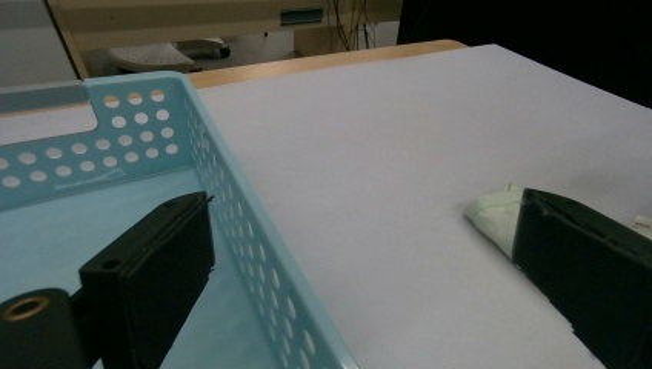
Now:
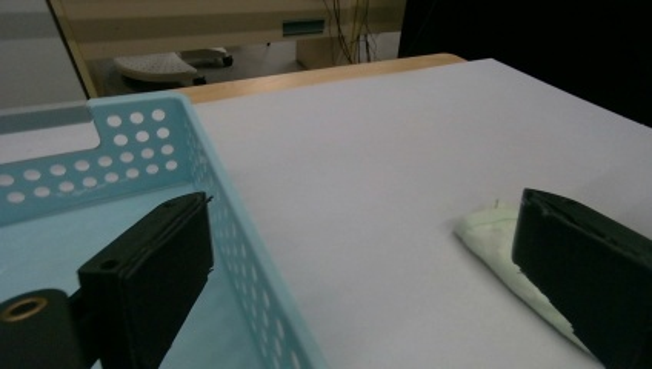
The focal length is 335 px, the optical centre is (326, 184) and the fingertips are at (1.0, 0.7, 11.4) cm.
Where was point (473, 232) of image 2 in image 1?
[486, 213]
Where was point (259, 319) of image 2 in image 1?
[267, 302]
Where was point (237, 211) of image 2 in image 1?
[244, 190]
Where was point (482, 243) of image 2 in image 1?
[494, 225]
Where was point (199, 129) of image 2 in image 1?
[201, 111]
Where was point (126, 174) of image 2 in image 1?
[125, 158]
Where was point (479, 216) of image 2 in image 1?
[491, 197]
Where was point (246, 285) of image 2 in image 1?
[254, 267]
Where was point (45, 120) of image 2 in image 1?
[39, 99]
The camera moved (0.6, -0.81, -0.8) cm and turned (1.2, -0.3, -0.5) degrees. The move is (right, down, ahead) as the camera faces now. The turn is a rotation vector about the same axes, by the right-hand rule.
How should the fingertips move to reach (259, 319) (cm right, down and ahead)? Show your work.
Match in image 1: (267, 302)
Lens distortion: small
Corrected for the turn = (267, 302) rotated by (-1.2, 0.3, 0.5) degrees = (267, 309)
Shift in y = 309 − 319 = -10 px
Pixels from centre = 309 − 184 = 125 px
Depth = (focal length × move down − pixels from centre × move ahead) ÷ shift = (335 × (-0.81) − 125 × (-0.8)) ÷ (-10) = (-271.35 − (-100)) ÷ (-10) = -171.35 ÷ (-10) = 17.1 cm
Right of the camera = (x − centre x) × depth ÷ focal length = (259 − 326) × 17.1 ÷ 335 = -3.4 cm
Down from the camera = (y − centre y) × depth ÷ focal length = (319 − 184) × 17.1 ÷ 335 = 6.9 cm
From the fingertips = (right, down, depth) − fingertips = (-3.4, 6.9, 17.1) − (1.0, 0.7, 11.4) = (-4.4, 6.2, 5.7) cm
Between the fingers? no
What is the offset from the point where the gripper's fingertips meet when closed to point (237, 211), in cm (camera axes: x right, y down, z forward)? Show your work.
Match in image 1: (244, 190)
Lens distortion: small
Corrected for the turn = (244, 190) rotated by (-1.2, 0.3, 0.5) degrees = (246, 196)
Shift in y = 196 − 211 = -15 px
Pixels from centre = 196 − 184 = 12 px
Depth = (focal length × move down − pixels from centre × move ahead) ÷ shift = (335 × (-0.81) − 12 × (-0.8)) ÷ (-15) = (-271.35 − (-9.6)) ÷ (-15) = -261.75 ÷ (-15) = 17.4 cm
Right of the camera = (x − centre x) × depth ÷ focal length = (237 − 326) × 17.4 ÷ 335 = -4.6 cm
Down from the camera = (y − centre y) × depth ÷ focal length = (211 − 184) × 17.4 ÷ 335 = 1.4 cm
From the fingertips = (right, down, depth) − fingertips = (-4.6, 1.4, 17.4) − (1.0, 0.7, 11.4) = (-5.6, 0.7, 6.0) cm
Between the fingers? no
